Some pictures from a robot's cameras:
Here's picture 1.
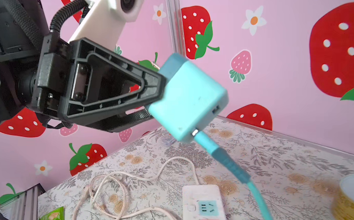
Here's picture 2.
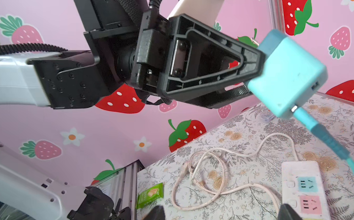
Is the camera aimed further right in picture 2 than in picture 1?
No

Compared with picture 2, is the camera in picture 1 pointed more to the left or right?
Right

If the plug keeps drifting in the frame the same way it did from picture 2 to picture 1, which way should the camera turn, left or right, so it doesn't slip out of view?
Left

